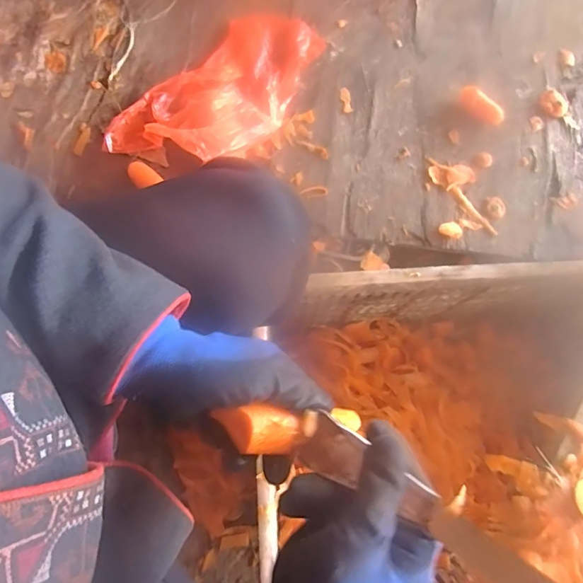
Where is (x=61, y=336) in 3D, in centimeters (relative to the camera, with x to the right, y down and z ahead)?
(-13.7, 2.7, 26.8)

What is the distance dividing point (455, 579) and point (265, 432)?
0.374m

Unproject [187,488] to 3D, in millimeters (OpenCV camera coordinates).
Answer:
(-163, 310, 705)

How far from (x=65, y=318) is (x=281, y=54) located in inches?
17.28

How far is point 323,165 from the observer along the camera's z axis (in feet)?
1.752

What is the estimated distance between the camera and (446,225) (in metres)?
0.517

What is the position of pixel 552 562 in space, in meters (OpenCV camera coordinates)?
(0.239, 0.248, 0.411)

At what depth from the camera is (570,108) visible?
0.554 meters

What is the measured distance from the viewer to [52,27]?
0.561 metres

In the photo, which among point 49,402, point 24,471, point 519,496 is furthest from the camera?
point 519,496

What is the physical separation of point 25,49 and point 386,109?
451mm

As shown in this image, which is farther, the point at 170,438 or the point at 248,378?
the point at 170,438

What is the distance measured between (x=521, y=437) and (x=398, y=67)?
558 millimetres

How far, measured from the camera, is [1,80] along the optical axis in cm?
54.5

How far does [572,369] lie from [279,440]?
599 millimetres

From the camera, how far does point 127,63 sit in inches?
21.85

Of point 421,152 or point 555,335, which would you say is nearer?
point 421,152

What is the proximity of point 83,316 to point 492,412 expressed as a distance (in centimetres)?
64.8

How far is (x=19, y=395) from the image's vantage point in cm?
22.7

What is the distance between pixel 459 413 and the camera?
2.199ft

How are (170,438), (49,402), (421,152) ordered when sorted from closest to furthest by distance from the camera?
1. (49,402)
2. (421,152)
3. (170,438)

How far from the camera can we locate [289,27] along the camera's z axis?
560 millimetres

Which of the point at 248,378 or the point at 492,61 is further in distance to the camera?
the point at 492,61
